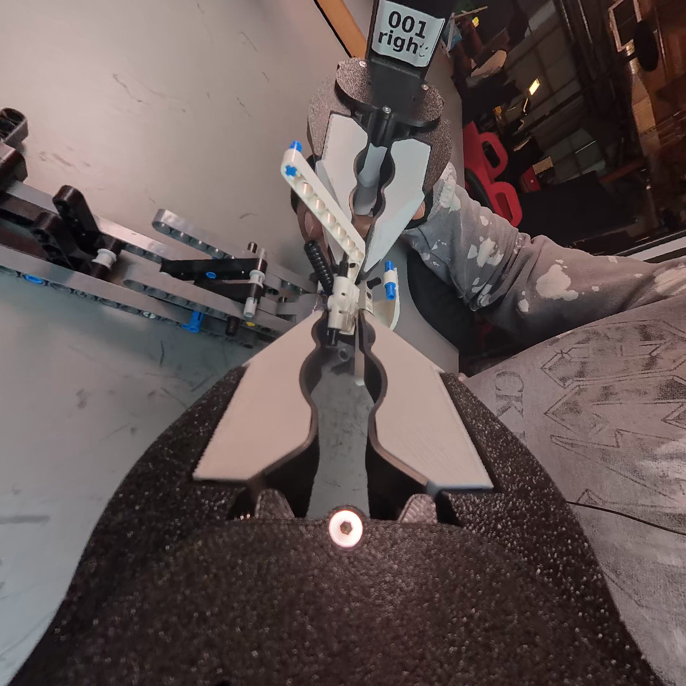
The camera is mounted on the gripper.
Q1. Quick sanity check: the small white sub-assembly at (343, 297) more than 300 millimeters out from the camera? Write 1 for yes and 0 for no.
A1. 0

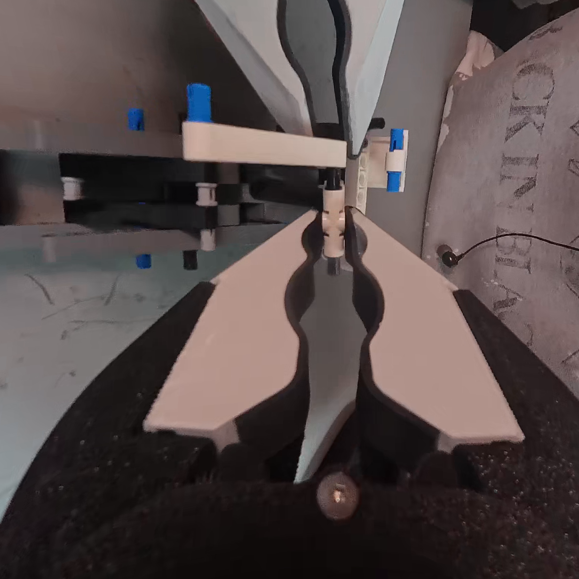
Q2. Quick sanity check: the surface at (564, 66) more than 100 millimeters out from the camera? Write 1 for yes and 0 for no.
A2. 1

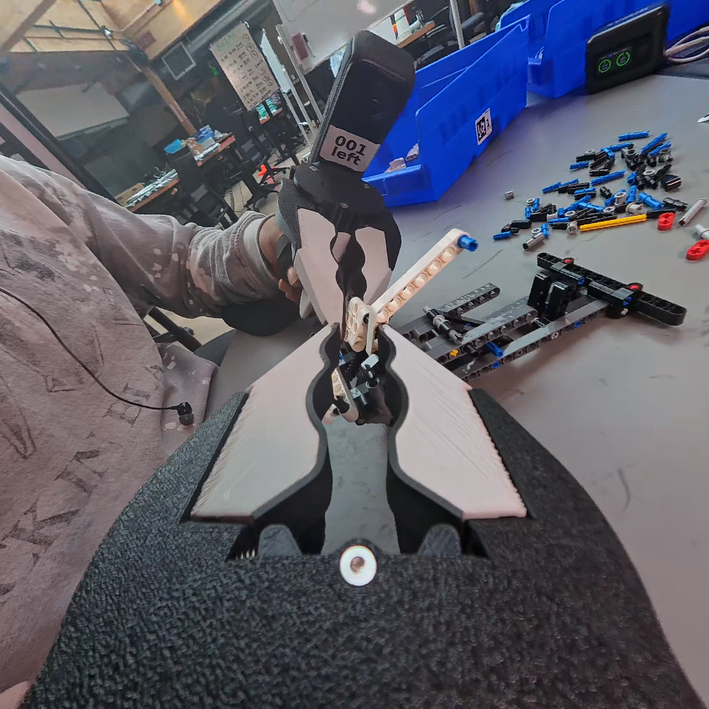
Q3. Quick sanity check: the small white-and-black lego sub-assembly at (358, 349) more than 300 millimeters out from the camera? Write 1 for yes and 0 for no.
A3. 0

